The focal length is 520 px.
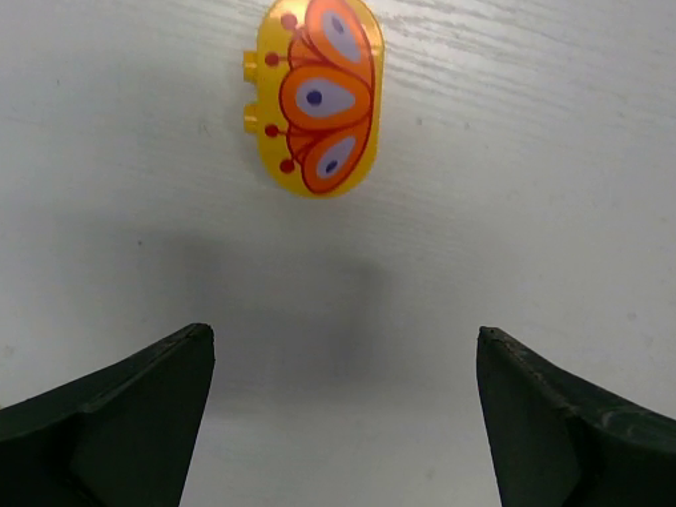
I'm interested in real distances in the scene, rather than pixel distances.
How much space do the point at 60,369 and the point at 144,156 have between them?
0.100 metres

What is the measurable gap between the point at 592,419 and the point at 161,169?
0.560 feet

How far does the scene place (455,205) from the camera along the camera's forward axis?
210 millimetres

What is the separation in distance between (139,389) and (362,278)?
0.126 meters

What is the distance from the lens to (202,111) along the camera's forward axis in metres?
0.194

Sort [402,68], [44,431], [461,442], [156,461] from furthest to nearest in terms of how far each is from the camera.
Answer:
[461,442] > [402,68] > [156,461] > [44,431]

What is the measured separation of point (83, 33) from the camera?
7.24 inches

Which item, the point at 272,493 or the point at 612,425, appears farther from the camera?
the point at 272,493

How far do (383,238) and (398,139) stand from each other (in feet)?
0.130

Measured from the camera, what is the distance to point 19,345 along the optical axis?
21.9 cm

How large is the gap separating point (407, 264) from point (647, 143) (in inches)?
4.24

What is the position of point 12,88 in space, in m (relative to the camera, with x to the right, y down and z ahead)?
(-0.113, -0.057, 0.188)

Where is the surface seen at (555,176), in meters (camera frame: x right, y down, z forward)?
(0.088, -0.031, 0.208)

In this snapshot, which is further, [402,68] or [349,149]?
[402,68]

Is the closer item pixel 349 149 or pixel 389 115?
pixel 349 149

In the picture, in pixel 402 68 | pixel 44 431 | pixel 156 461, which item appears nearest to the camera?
pixel 44 431

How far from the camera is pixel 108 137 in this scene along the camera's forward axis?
195 millimetres

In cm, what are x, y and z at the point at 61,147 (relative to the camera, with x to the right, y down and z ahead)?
(-10.0, -3.9, 19.5)

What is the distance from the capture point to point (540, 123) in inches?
7.91

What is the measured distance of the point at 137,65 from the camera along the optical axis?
0.188 m

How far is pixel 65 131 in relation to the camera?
0.635 ft

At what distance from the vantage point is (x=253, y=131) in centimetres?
17.0
